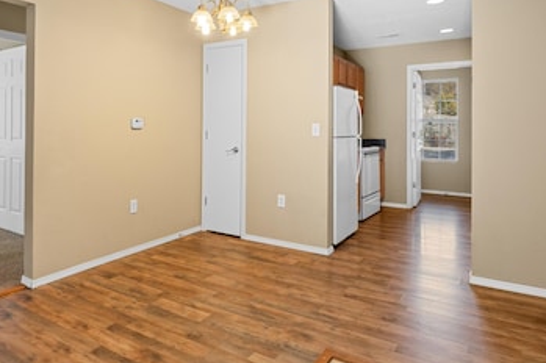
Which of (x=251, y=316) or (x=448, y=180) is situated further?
(x=448, y=180)

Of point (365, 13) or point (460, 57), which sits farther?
point (460, 57)

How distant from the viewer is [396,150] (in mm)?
6649

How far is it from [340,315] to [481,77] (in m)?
2.17

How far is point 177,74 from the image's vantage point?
14.3 ft

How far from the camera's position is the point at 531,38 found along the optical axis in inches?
122

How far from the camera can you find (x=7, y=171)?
4.54m

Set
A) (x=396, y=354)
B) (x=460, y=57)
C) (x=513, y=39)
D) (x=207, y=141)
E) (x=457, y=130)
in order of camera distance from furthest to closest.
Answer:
1. (x=457, y=130)
2. (x=460, y=57)
3. (x=207, y=141)
4. (x=513, y=39)
5. (x=396, y=354)

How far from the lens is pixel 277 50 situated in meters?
4.17

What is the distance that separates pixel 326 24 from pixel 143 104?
80.4 inches

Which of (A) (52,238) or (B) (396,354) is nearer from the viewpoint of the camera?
(B) (396,354)

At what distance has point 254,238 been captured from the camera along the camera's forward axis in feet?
15.1

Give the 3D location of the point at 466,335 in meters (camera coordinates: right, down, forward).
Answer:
(1.16, 0.90, 2.71)

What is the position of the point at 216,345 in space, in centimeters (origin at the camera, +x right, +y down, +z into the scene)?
(-34, 93, 247)

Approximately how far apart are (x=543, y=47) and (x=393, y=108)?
355 centimetres

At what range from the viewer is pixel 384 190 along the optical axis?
6797mm

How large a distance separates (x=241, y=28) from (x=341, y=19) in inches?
87.7

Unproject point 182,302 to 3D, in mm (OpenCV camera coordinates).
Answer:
(-674, 853, 3002)

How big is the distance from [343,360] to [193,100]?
3246 mm

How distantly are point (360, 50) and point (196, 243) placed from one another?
439 cm

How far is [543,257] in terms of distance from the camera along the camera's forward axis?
330cm

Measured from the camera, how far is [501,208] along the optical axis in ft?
11.1

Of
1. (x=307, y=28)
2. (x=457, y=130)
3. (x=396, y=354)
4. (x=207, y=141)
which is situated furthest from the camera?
(x=457, y=130)
